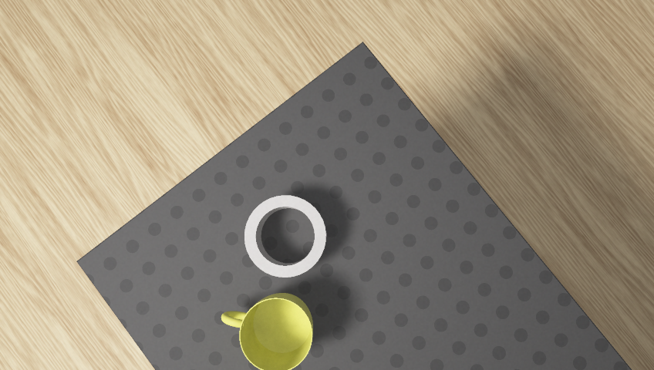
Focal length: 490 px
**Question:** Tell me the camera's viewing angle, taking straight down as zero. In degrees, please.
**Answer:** 5

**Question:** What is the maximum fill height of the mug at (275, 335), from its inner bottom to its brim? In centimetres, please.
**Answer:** 7.5

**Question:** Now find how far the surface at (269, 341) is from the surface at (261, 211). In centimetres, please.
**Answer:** 18.0

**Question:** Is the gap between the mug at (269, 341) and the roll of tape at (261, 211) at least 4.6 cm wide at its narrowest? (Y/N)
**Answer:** N.

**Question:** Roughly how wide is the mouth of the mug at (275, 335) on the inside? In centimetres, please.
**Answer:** 8.6

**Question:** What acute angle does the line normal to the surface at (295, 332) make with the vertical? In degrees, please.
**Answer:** 0

